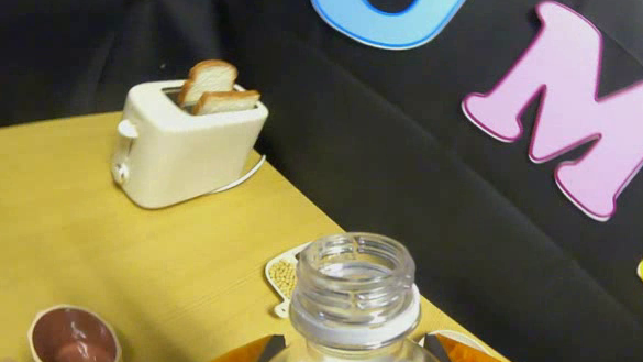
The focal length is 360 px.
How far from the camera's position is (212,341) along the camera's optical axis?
14.03 inches

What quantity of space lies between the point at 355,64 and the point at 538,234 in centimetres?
49.2

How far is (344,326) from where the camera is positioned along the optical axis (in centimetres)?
8.3

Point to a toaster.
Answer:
(184, 143)

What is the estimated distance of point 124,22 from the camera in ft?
2.860

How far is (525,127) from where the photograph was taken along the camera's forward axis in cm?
52.6

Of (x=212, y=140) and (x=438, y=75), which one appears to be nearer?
(x=212, y=140)

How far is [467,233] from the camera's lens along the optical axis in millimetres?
617

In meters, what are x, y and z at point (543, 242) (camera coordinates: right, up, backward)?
(0.399, -0.126, -0.554)

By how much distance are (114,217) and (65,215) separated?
3.02 inches

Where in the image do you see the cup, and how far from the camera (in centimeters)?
(76, 348), 23.9 centimeters

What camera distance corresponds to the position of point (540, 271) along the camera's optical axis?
0.566m

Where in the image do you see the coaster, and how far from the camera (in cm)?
(281, 273), 48.5 cm

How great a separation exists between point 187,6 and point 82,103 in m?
0.502

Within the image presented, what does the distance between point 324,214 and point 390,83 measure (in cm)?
30.2

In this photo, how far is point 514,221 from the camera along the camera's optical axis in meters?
0.571

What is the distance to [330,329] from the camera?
0.274ft

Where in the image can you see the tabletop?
(11, 225)

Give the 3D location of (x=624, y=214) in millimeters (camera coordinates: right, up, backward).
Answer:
(534, -61, -470)

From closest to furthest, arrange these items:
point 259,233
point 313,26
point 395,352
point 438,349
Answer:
point 395,352
point 438,349
point 259,233
point 313,26
